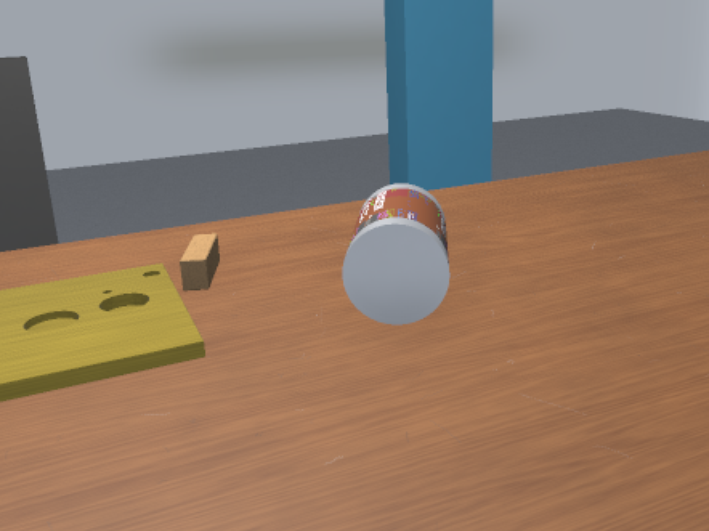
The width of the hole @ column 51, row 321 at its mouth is 3.3 cm.
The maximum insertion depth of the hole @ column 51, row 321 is 0.5 cm.
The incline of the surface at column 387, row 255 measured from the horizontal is 90 degrees.
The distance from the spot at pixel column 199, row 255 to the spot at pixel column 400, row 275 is 16.9 cm.
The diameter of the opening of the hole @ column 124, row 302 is 3.3 cm.
